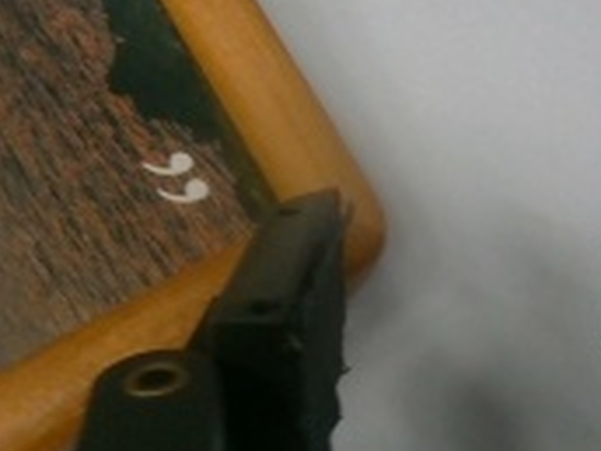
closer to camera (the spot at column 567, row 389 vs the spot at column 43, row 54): the spot at column 567, row 389
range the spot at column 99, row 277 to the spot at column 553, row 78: 10 centimetres
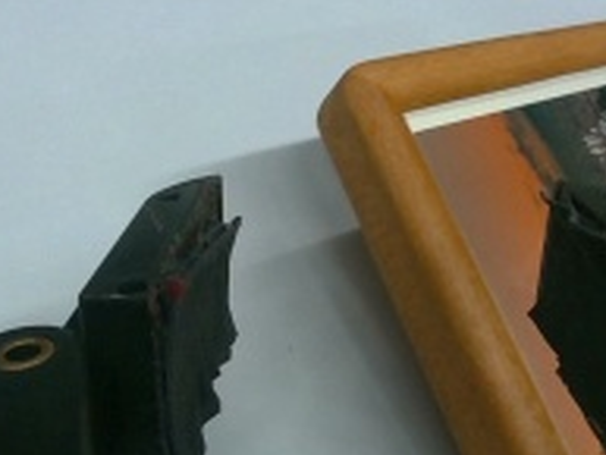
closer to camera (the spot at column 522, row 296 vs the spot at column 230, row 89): the spot at column 522, row 296
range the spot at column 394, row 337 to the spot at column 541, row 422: 6 centimetres
